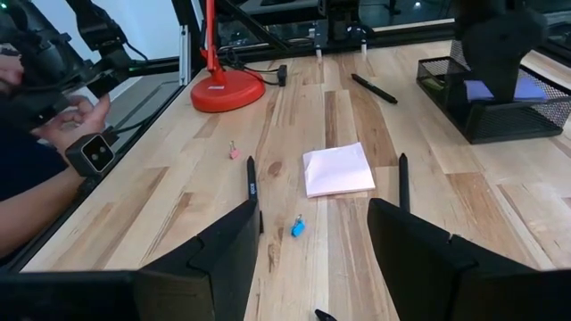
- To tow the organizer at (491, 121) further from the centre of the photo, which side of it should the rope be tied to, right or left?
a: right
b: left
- a
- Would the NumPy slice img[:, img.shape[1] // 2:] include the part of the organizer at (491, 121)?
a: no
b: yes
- b
